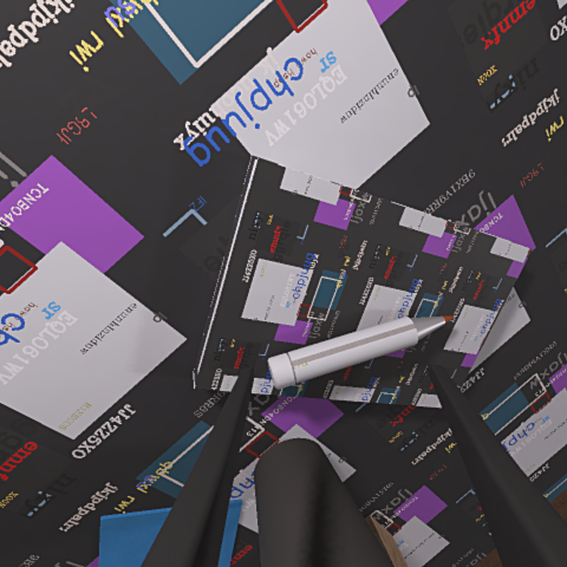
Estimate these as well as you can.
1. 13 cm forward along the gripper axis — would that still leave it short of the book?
No.
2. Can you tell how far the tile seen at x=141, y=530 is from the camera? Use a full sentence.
From the viewpoint of this photo, the tile seen at x=141, y=530 is 24.7 cm away.
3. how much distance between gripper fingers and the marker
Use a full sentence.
The gap between the jaw tips and the marker is about 4.9 cm.
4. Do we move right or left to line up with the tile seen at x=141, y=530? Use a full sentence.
To center on the tile seen at x=141, y=530, the arm must translate left.
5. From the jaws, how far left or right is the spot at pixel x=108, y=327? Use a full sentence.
The lateral shift required before the jaws line up with the spot at pixel x=108, y=327 is 11.5 cm to the left.
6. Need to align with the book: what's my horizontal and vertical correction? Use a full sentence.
Aiming the tool tip at the book without moving forward requires 0.7 cm to the right and 1.3 cm up.
